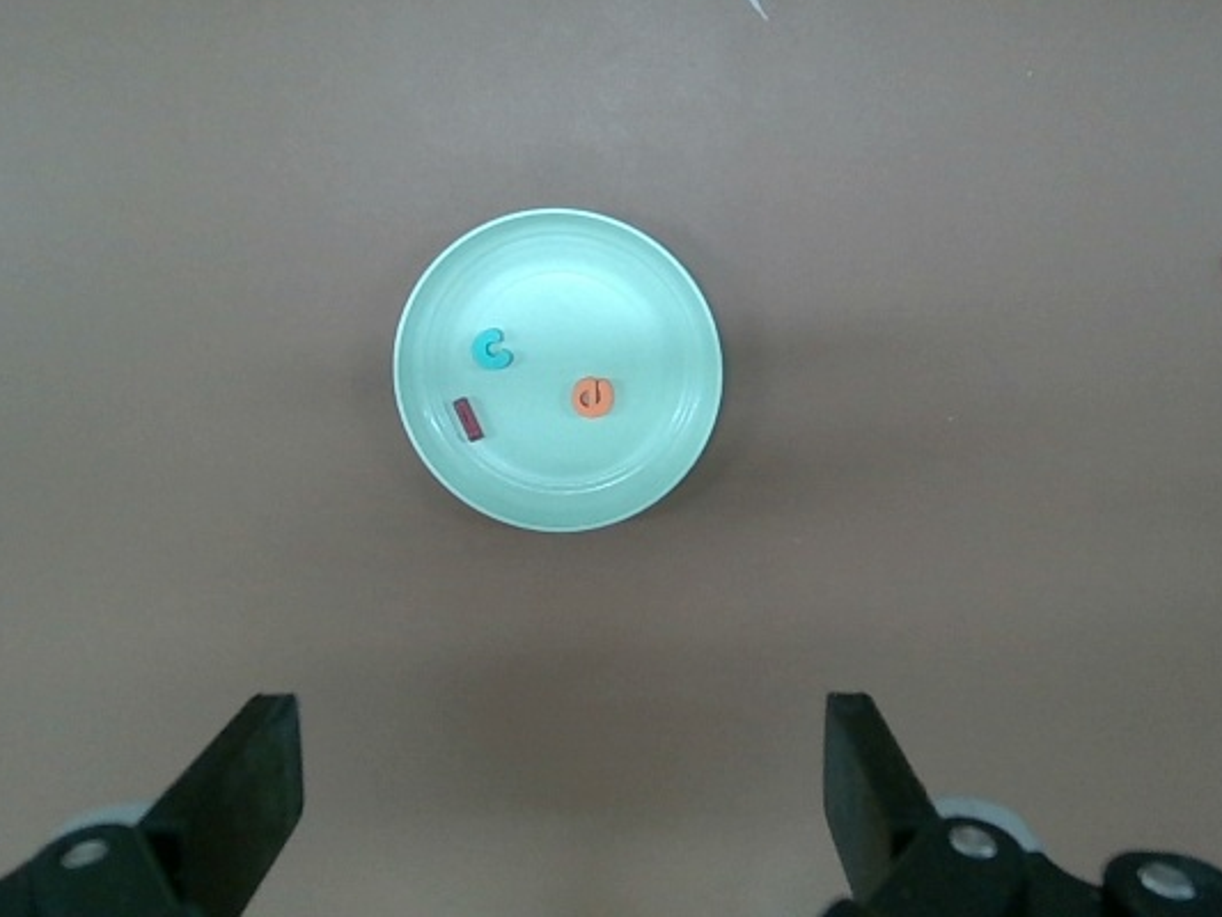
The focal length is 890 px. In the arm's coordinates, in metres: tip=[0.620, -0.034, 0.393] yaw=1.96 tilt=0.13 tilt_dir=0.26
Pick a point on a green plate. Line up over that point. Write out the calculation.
Green plate: at (606, 326)
Spot straight below the gripper: (615, 338)
Error right in the picture ≈ -0.006 m
Error up in the picture ≈ 0.008 m
Picture right, in the arm's axes = (cos(yaw), sin(yaw)) = (cos(1.96), sin(1.96)) = (-0.379, 0.925)
Picture up, in the arm's axes = (-sin(yaw), cos(yaw)) = (-0.925, -0.379)
Move = error right · picture right + error up · picture up = -0.006 · (-0.379, 0.925) + 0.008 · (-0.925, -0.379) = (-0.005, -0.009) m
New position = tip + move = (0.620, -0.034) + (-0.005, -0.009) = (0.615, -0.043) m
Distance to move = √((-0.005)² + (-0.009)²) = 0.010 m
Lined up already (within 0.02 m)? 0.010 < 0.02, so yes
